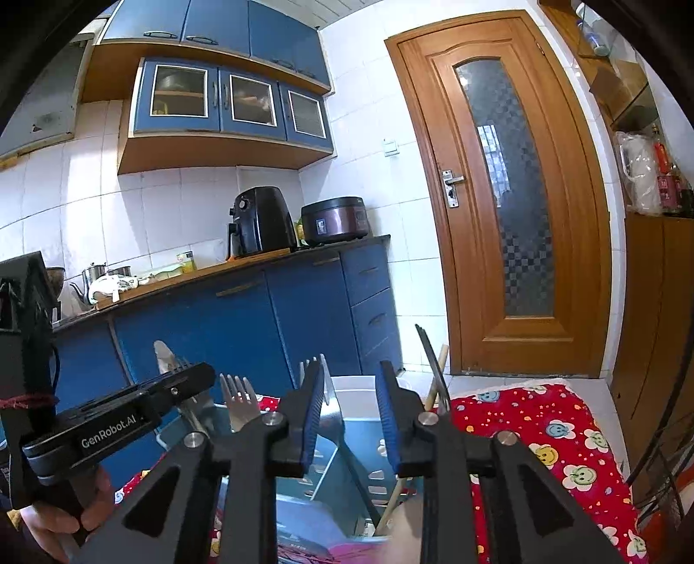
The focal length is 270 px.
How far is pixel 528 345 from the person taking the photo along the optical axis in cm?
106.3

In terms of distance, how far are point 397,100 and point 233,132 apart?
833 millimetres

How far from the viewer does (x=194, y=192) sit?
1.004 meters

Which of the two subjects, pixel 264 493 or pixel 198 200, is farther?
pixel 198 200

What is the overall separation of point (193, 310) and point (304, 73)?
1328 mm

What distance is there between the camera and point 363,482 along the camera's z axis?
6.02 inches

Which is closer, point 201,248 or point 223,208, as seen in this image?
point 201,248

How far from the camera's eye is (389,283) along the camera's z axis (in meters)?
1.397

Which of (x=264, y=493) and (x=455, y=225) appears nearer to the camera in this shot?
(x=264, y=493)

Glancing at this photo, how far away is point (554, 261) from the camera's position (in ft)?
3.000

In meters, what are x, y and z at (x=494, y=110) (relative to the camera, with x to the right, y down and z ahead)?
(0.668, -0.871, 0.840)

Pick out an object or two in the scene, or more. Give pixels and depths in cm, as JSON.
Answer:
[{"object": "pale spoon", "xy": [334, 412], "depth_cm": 15.0}]

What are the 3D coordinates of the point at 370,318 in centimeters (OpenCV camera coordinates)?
(10.5, 7.7, 123.0)

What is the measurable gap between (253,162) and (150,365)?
1143mm

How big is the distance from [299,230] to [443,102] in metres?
1.001

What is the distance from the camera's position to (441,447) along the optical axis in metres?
0.063

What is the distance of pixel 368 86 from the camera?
1112 millimetres

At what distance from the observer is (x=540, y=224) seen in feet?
2.978
